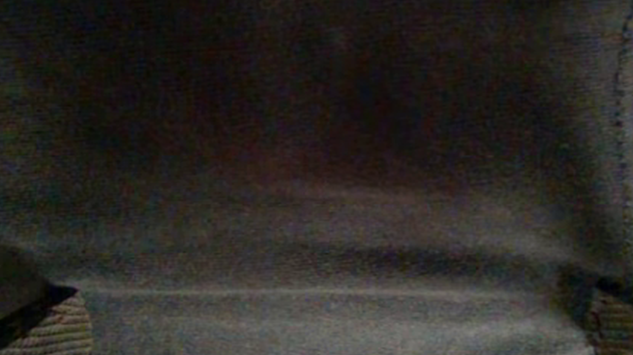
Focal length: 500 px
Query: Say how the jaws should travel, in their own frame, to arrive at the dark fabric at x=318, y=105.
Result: 0.1 cm to the left, 4.4 cm up and 0.2 cm back from the fingertips.
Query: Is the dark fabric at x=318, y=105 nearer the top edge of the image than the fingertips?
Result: Yes.
